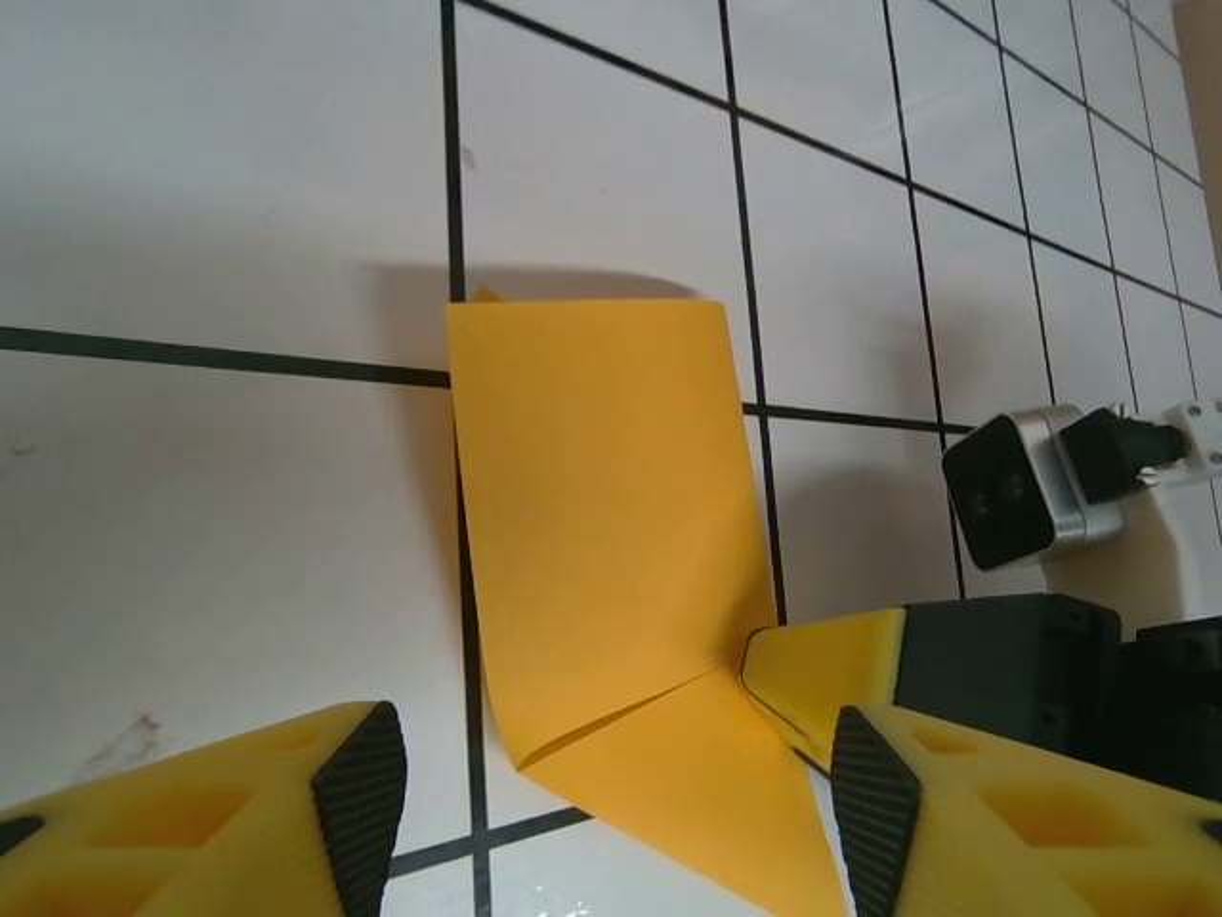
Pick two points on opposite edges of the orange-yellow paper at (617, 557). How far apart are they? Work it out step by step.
Real span ≈ 13.9 cm
Endpoints: (566, 303), (678, 859)
Apparent span = √((678 − 566)² + (859 − 303)²) = 567 px
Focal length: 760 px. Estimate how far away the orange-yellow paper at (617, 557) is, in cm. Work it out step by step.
Depth = focal length × real span / apparent span = 760 × 13.9 / 567 = 18.6 cm
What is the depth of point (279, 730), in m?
0.082
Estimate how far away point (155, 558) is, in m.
0.132
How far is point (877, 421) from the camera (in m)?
0.265
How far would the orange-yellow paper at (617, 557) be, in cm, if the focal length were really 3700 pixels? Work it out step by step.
Depth = focal length × real span / apparent span = 3700 × 13.9 / 567 = 90.7 cm
